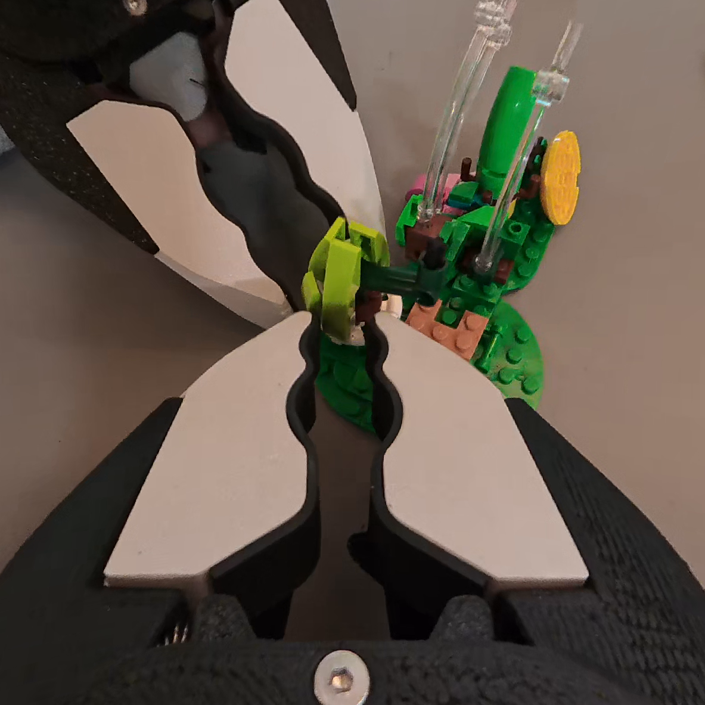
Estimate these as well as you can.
The photo places the small brick plant model located at (511, 365) at a depth of 158 mm.
The actual distance between the small brick plant model located at (511, 365) and the spot at pixel (57, 245) is close to 189 mm.
Of the pair the spot at pixel (60, 142) and the spot at pixel (57, 245), the one farther out is the spot at pixel (57, 245).
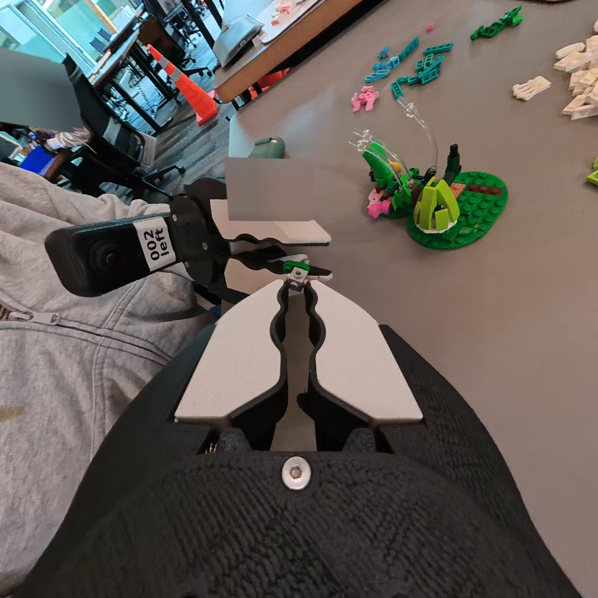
The photo places the small grey studded brick located at (297, 281) at a depth of 136 mm.
The actual distance between the green case located at (268, 147) and the round green plate located at (479, 213) is close to 292 mm.
Of the pair the green case located at (268, 147) and the spot at pixel (158, 74), the one farther out is the spot at pixel (158, 74).
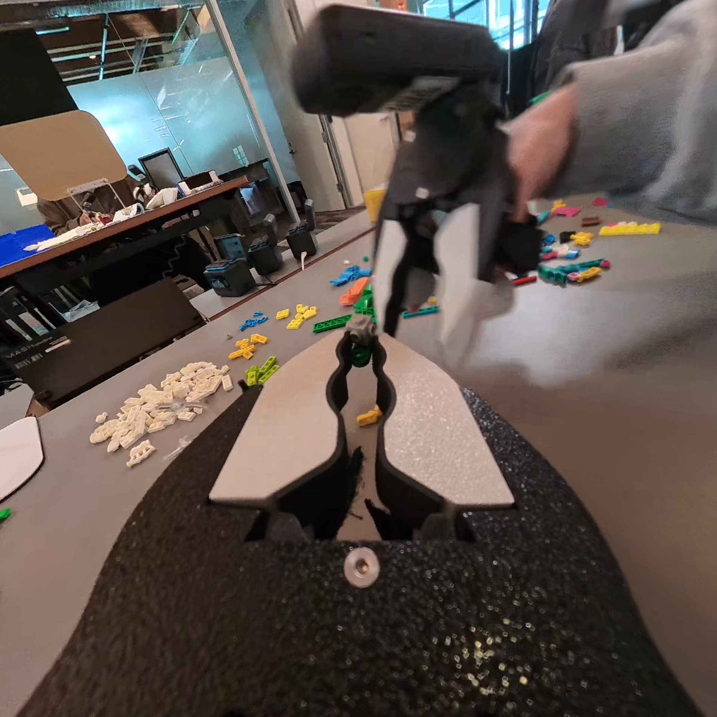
The photo places the grey sleeve located at (639, 127) at a depth of 169 mm.
The actual distance between the spot at pixel (467, 248) and the grey sleeve located at (639, 127) is close to 121 mm.
Of the pair the grey table located at (581, 387) and the spot at pixel (504, 455), the one farther out is the grey table located at (581, 387).
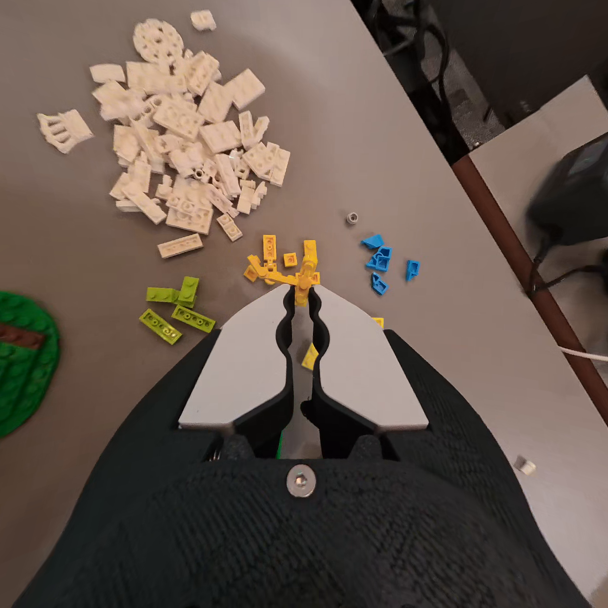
The photo places the plain grey tabletop located at (345, 125) at a depth of 184 mm.
The actual distance between the plain grey tabletop located at (345, 125) and the spot at pixel (72, 317) is close to 215 mm.
Of the pair the spot at pixel (400, 186) and the spot at pixel (9, 302), the one farther out is the spot at pixel (400, 186).
